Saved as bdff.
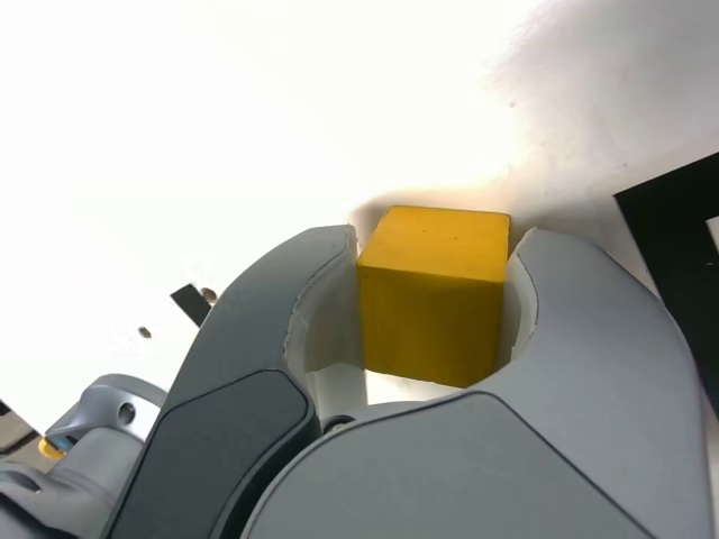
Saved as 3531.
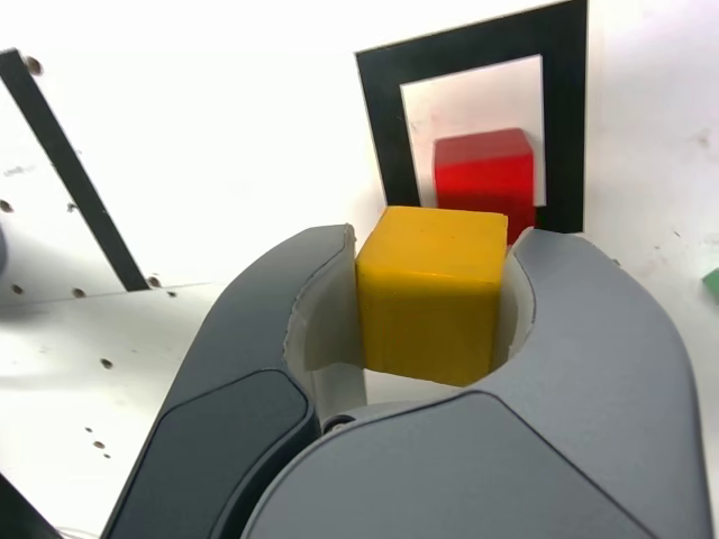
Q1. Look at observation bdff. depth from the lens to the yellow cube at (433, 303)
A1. 0.113 m

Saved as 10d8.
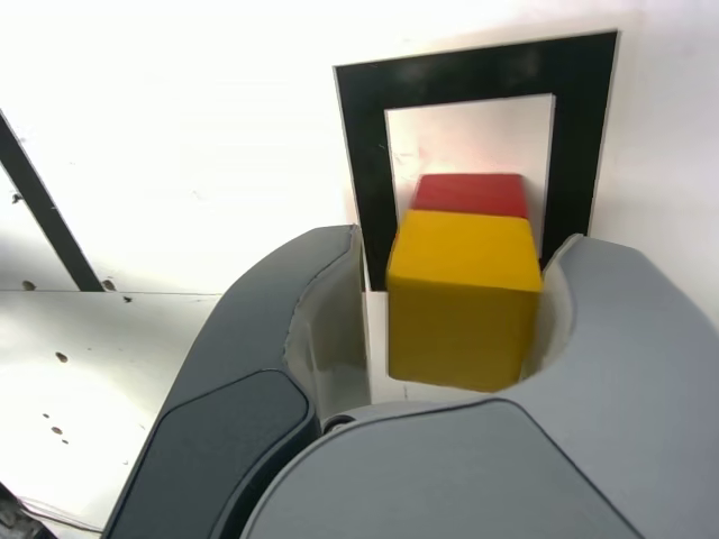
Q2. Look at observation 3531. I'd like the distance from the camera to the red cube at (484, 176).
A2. 0.178 m

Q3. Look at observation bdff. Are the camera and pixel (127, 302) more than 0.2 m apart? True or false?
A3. true

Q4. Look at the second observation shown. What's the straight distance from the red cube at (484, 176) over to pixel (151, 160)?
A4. 0.182 m

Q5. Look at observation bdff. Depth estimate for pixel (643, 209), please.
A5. 0.128 m

